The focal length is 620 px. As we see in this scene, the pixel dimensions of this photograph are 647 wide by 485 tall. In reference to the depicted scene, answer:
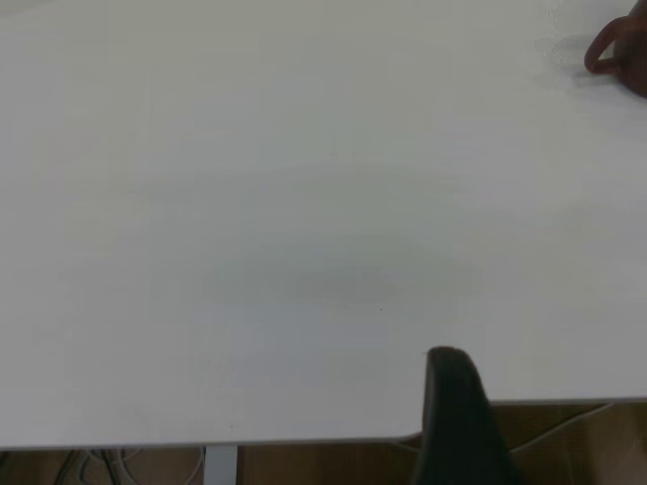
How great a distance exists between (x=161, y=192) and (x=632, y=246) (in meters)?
0.41

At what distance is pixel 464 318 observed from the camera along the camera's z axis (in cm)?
49.6

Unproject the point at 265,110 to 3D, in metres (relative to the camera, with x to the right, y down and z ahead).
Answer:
(-0.062, -0.133, 0.589)

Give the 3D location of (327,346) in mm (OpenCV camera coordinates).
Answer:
(-3, 76, 489)

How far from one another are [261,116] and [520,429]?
1010mm

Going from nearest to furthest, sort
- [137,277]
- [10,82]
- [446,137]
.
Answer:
[137,277], [446,137], [10,82]

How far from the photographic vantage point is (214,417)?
46.8cm

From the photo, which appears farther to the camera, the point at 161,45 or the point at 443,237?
the point at 161,45

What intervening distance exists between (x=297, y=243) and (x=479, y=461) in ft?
1.47

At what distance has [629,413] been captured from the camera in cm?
133.2

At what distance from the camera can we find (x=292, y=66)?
0.61 meters

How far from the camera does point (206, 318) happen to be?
0.50 m

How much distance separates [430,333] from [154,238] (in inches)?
9.70

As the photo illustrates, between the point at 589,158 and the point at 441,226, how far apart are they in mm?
152

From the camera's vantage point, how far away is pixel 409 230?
53.1cm

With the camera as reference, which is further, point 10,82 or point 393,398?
point 10,82

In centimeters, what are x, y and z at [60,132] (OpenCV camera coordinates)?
(-25.2, -11.0, 58.3)

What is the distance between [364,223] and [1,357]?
12.22 inches

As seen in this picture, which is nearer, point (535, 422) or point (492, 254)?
point (492, 254)

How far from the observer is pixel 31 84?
0.61m

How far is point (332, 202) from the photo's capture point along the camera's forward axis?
545 mm

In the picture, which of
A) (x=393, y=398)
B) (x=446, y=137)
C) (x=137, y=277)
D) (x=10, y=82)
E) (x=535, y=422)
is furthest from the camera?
(x=535, y=422)

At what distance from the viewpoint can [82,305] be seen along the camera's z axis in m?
0.51
